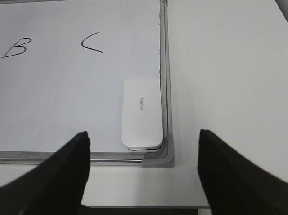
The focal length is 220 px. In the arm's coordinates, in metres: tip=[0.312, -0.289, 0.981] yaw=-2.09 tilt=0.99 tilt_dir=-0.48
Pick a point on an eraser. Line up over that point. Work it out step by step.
Eraser: at (142, 112)
Going straight down, the gripper lands at: (148, 201)
Error right in the image ~ -0.008 m
Error up in the image ~ 0.127 m
Image right, in the arm's axes = (cos(yaw), sin(yaw)) = (cos(-2.09), sin(-2.09)) = (-0.496, -0.868)
Image up, in the arm's axes = (-sin(yaw), cos(yaw)) = (0.868, -0.496)
Move = error right * image right + error up * image up = -0.008 * (-0.496, -0.868) + 0.127 * (0.868, -0.496) = (0.114, -0.056) m
Goal = tip + move = (0.312, -0.289) + (0.114, -0.056) = (0.426, -0.345) m
Length of the move = sqrt(0.114**2 + (-0.056)**2) = 0.127 m
Lined up already (within 0.02 m)? 0.127 >= 0.02, so no
